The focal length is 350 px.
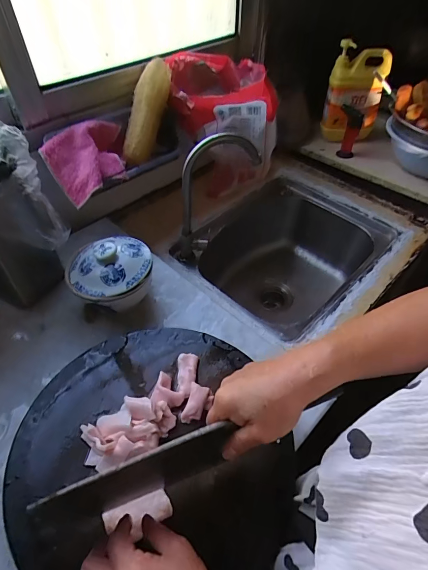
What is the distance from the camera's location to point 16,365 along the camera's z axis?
21.13 inches

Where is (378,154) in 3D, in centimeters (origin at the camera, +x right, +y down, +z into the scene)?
(44.1, -35.2, 92.9)

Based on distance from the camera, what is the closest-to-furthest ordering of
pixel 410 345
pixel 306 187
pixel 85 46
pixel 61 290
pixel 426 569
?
pixel 426 569, pixel 410 345, pixel 61 290, pixel 85 46, pixel 306 187

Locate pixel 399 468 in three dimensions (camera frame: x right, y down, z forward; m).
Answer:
(0.133, 0.131, 0.247)

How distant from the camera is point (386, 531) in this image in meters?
0.233

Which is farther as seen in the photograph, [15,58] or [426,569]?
[15,58]

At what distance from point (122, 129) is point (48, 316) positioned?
0.406 m

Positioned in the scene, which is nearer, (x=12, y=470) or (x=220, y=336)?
(x=12, y=470)

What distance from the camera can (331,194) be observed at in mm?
952

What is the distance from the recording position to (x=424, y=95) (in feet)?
2.914

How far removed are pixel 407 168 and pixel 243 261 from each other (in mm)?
483

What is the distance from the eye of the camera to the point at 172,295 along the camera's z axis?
2.060 ft

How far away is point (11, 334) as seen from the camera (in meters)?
0.572

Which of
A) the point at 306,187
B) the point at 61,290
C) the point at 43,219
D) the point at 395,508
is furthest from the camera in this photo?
the point at 306,187

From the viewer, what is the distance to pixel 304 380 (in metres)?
0.304

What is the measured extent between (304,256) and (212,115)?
1.606 ft

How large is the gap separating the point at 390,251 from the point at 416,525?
2.245ft

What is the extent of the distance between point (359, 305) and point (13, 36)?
0.758 metres

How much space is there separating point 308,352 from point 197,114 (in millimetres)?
615

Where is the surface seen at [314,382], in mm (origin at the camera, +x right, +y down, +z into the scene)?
(88, 86, 305)

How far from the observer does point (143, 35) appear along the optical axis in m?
0.887

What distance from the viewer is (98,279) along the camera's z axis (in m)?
0.538

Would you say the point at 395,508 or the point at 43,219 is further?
the point at 43,219
